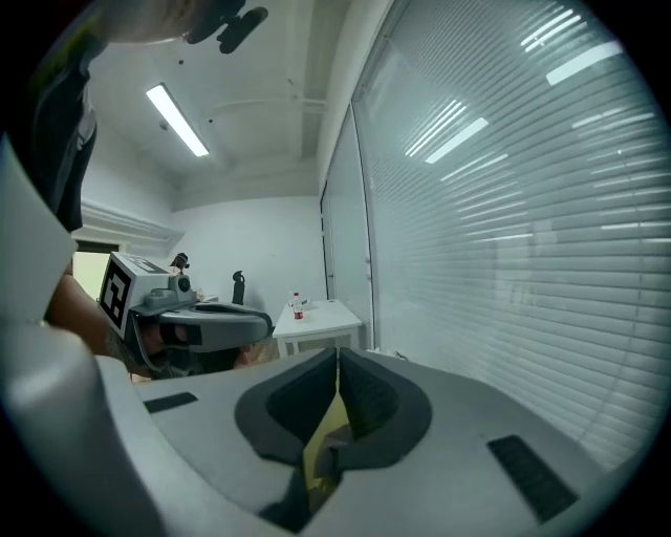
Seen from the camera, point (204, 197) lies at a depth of 2405 millimetres.
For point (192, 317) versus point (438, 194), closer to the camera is point (192, 317).
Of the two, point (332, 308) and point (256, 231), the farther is point (256, 231).
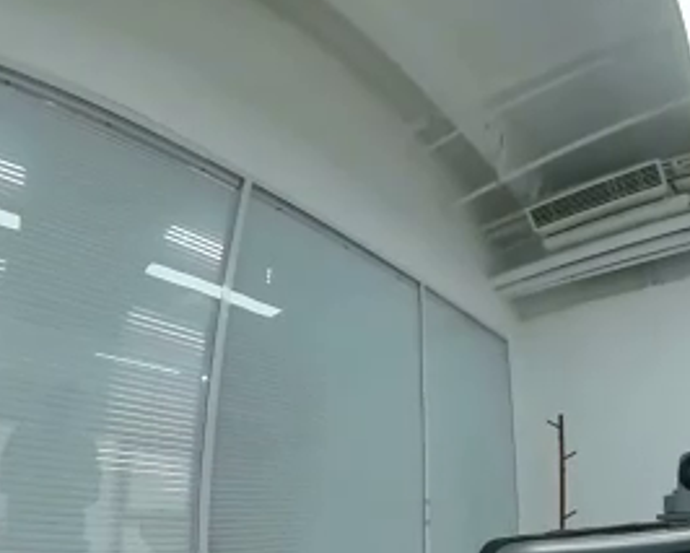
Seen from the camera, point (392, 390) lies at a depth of 1729 millimetres.
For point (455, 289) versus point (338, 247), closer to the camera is point (338, 247).
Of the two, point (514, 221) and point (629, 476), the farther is point (514, 221).
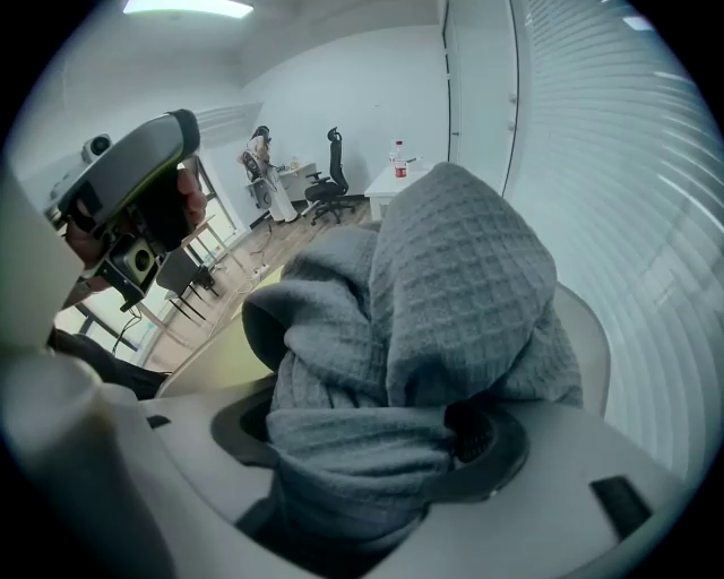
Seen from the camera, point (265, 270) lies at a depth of 1834 millimetres.
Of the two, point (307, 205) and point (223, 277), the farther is point (307, 205).
